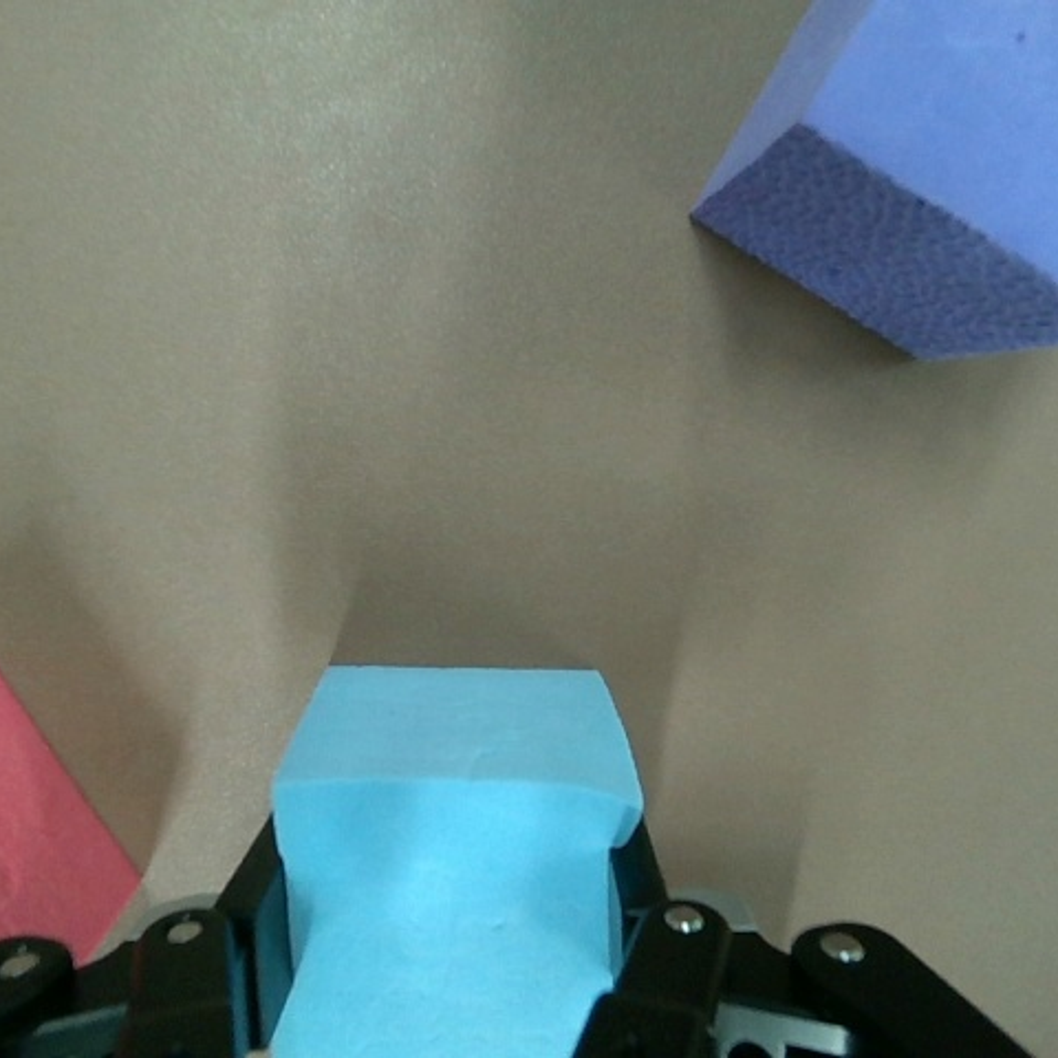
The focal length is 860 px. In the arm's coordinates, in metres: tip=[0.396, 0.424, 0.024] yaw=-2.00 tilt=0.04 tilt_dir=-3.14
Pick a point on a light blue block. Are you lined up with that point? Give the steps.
Light blue block: at (452, 851)
Spot straight below the gripper: (456, 842)
Gap right in the image ≈ 0.001 m
Gap up in the image ≈ 0.017 m
Image right, in the arm's axes = (cos(yaw), sin(yaw)) = (cos(-2.00), sin(-2.00)) = (-0.416, -0.909)
Image up, in the arm's axes = (-sin(yaw), cos(yaw)) = (0.909, -0.416)
Move = gap right * image right + gap up * image up = 0.001 * (-0.416, -0.909) + 0.017 * (0.909, -0.416) = (0.015, -0.008) m
Target = tip + move = (0.396, 0.424) + (0.015, -0.008) = (0.411, 0.416) m
Distance to move = sqrt(0.015^2 + (-0.008)^2) = 0.017 m
Lined up (within 0.02 m)? 0.017 < 0.02, so yes
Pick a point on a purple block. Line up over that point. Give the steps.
Purple block: at (968, 175)
Spot straight below the gripper: (456, 842)
Gap right in the image ≈ 0.077 m
Gap up in the image ≈ 0.115 m
Image right, in the arm's axes = (cos(yaw), sin(yaw)) = (cos(-2.00), sin(-2.00)) = (-0.416, -0.909)
Image up, in the arm's axes = (-sin(yaw), cos(yaw)) = (0.909, -0.416)
Move = gap right * image right + gap up * image up = 0.077 * (-0.416, -0.909) + 0.115 * (0.909, -0.416) = (0.073, -0.118) m
Target = tip + move = (0.396, 0.424) + (0.073, -0.118) = (0.469, 0.306) m
Distance to move = sqrt(0.073^2 + (-0.118)^2) = 0.139 m
Already lined up (within 0.02 m)? 0.139 >= 0.02, so no
